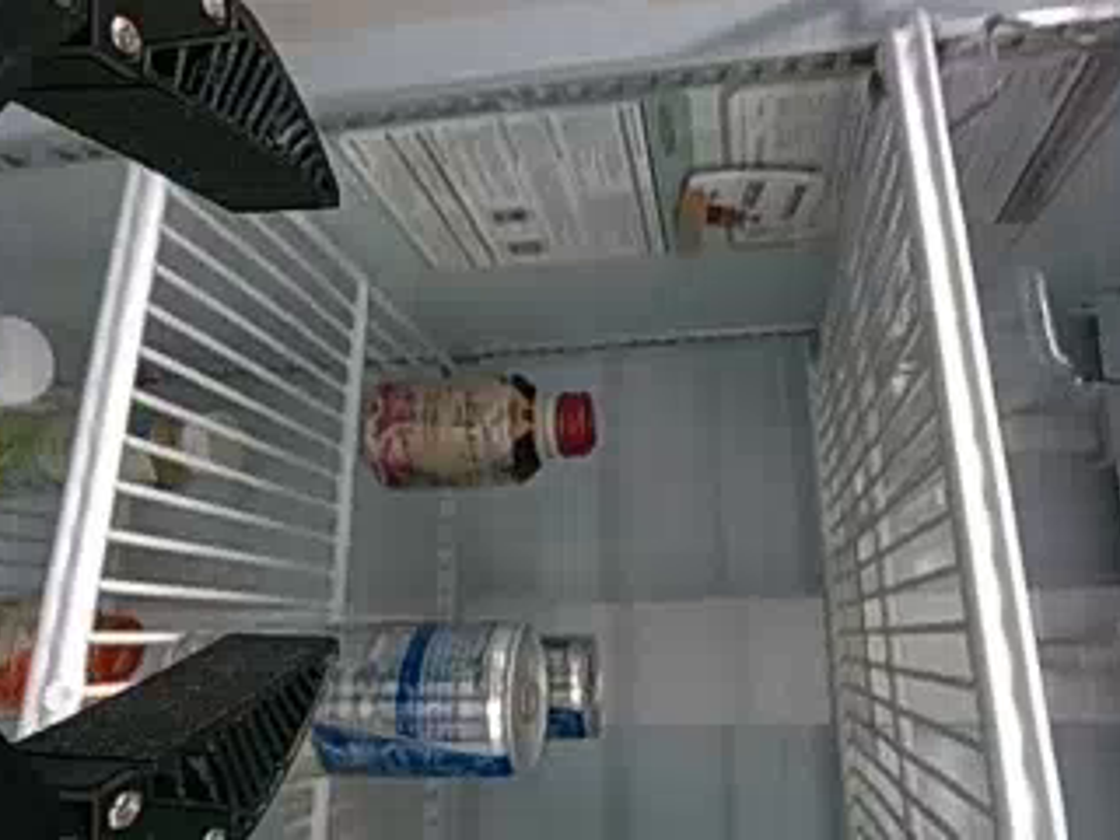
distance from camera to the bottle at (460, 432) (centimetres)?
~42.3cm
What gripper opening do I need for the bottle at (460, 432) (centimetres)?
~6.2cm
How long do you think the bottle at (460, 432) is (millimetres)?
~133mm
